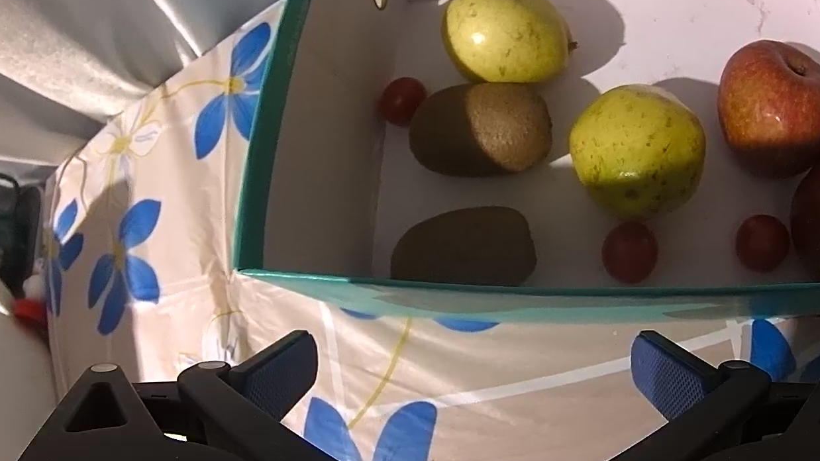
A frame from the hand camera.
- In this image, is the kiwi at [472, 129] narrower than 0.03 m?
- no
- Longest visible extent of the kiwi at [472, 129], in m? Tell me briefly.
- Around 0.069 m, longest side.
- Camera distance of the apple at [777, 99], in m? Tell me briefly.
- It's roughly 0.180 m from the lens.
